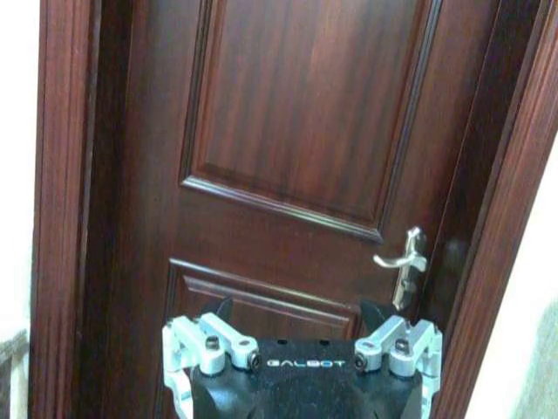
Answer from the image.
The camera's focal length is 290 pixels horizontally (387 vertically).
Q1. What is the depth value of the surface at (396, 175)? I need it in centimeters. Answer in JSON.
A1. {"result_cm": 63.9}

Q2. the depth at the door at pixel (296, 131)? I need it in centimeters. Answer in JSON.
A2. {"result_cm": 62.1}

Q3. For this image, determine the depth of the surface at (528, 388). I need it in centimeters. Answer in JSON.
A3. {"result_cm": 62.1}

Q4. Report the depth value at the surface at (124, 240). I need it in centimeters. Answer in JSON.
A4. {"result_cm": 63.7}

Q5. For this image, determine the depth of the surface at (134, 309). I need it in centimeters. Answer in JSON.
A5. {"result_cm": 66.6}

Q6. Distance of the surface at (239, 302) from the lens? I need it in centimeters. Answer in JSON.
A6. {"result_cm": 66.9}

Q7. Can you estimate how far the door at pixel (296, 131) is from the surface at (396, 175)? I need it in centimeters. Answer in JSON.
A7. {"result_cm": 23.5}

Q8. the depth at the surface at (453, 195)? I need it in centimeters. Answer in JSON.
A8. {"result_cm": 62.6}

